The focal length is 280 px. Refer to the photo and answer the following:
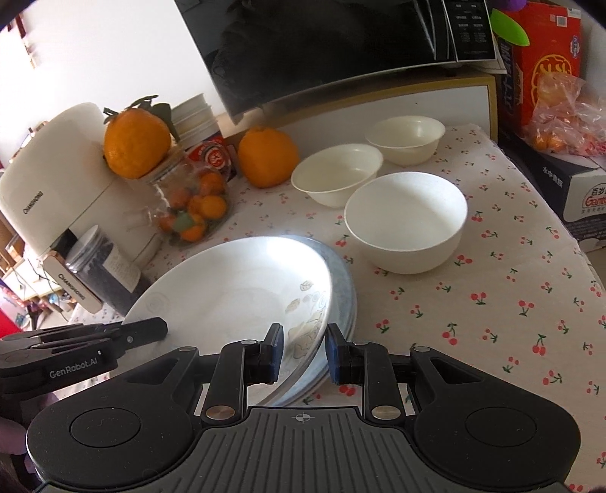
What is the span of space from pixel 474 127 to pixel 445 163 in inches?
4.80

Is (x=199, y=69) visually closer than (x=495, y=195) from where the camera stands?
No

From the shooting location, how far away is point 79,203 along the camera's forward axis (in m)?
0.299

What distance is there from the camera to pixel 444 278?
0.223 m

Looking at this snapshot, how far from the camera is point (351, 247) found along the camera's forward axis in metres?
0.289

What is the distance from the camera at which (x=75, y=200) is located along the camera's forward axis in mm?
293

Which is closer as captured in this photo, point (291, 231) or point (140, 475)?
point (140, 475)

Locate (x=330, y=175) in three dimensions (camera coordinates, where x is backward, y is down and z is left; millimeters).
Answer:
(-368, -117, -35)

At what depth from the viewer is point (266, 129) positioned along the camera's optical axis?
386mm

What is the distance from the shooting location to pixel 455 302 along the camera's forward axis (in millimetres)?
204

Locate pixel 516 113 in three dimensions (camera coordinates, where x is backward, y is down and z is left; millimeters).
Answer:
(-449, -343, -492)

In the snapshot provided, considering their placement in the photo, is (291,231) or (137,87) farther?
(137,87)

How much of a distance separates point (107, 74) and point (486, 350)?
3.097 feet

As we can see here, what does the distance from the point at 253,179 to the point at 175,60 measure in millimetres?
421

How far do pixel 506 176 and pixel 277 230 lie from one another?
30.0cm

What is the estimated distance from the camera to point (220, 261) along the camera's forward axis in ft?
0.698

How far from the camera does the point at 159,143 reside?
310 millimetres
